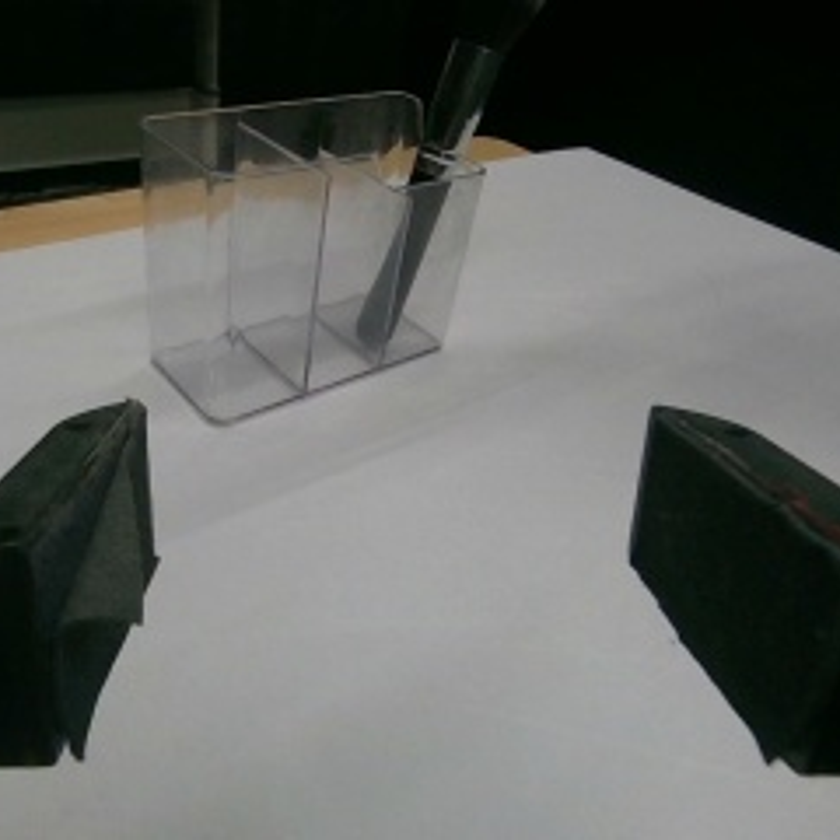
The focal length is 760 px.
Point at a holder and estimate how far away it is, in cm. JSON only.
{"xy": [306, 243], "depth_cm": 27.1}
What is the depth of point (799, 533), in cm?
7.3
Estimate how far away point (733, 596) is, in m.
0.08
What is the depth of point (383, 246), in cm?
29.5
